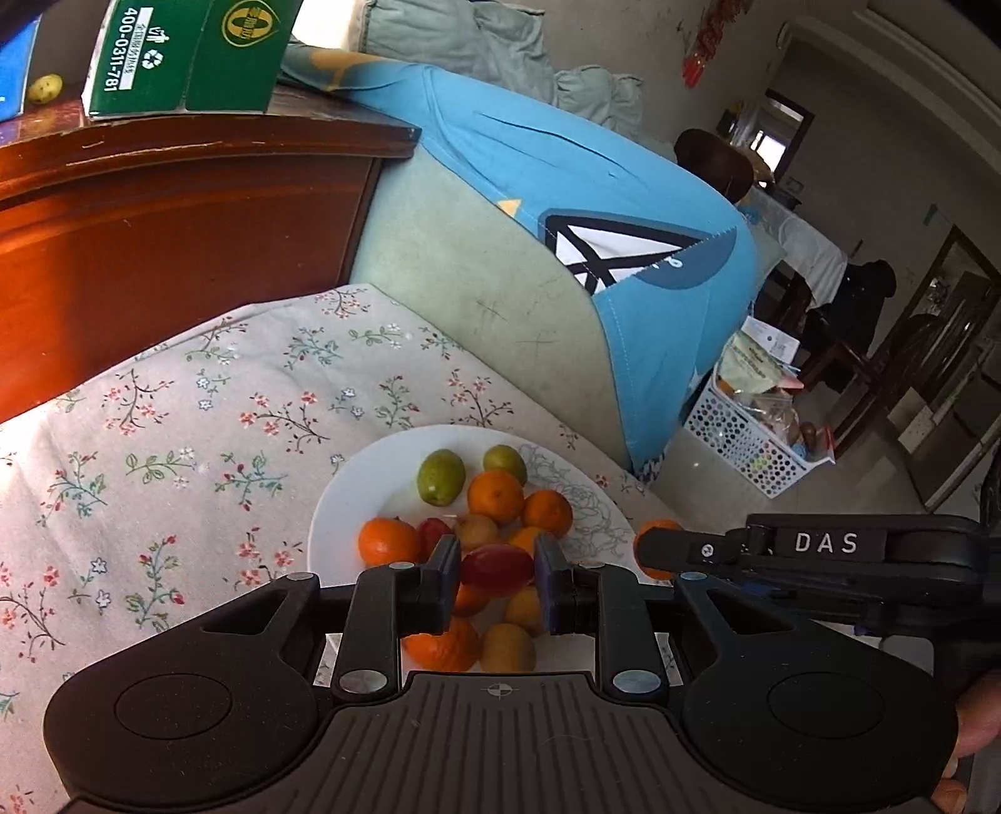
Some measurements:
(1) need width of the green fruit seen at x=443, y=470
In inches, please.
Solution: Approximately 1.1 inches
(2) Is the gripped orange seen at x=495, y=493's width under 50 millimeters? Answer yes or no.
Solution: Yes
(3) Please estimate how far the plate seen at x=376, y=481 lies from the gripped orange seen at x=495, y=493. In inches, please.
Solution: Approximately 2.6 inches
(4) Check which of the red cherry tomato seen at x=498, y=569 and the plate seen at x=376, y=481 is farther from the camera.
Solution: The plate
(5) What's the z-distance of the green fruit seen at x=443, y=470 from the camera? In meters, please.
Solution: Approximately 0.262 meters
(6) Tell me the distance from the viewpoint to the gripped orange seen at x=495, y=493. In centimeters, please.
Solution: Approximately 26.0 centimeters
